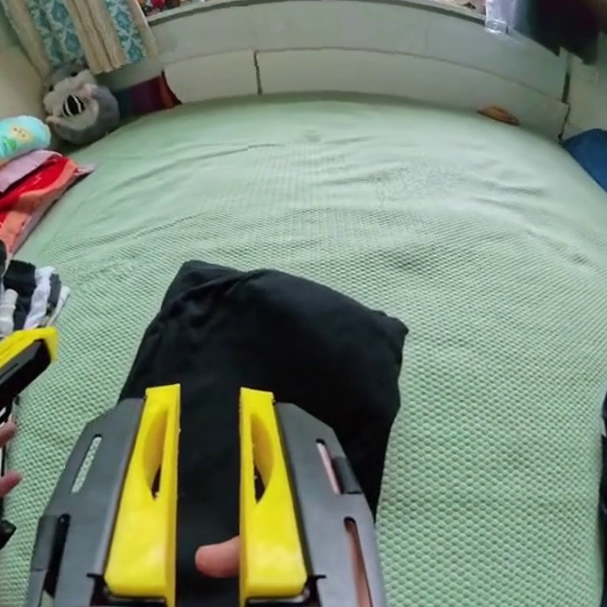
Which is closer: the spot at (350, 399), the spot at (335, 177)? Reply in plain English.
Closer: the spot at (350, 399)
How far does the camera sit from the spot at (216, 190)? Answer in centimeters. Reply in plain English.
Its depth is about 67.4 cm.
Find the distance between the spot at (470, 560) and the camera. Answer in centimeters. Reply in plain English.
It's roughly 21.8 cm from the lens.
